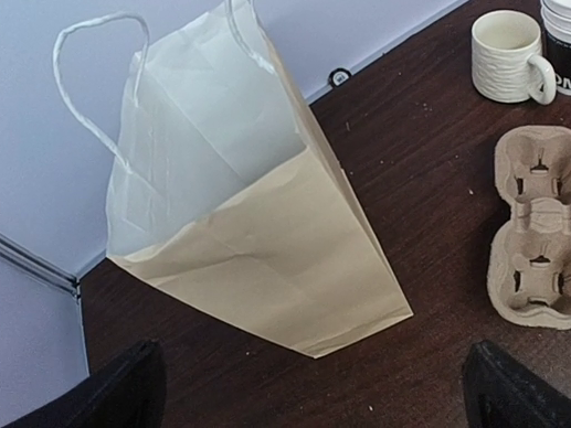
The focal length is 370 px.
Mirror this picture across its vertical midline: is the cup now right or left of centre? left
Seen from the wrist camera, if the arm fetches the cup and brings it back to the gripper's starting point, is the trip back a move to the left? yes
